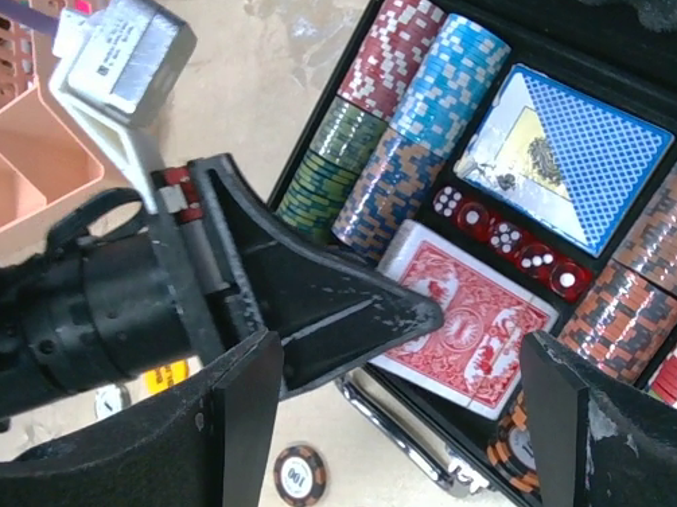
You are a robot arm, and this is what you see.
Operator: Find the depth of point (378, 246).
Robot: About 325 millimeters from the camera.
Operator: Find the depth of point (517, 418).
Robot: About 263 millimeters from the camera.
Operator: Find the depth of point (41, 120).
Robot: About 502 millimeters from the camera.
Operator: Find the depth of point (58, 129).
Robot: About 521 millimeters from the camera.
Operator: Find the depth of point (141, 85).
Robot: About 212 millimeters from the camera.
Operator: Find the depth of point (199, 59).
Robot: About 495 millimeters from the camera.
